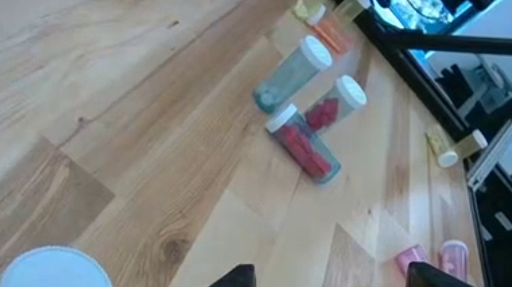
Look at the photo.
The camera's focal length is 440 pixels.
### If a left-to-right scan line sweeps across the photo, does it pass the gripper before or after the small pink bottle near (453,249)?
before

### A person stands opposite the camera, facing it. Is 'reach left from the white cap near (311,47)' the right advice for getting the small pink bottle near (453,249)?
yes

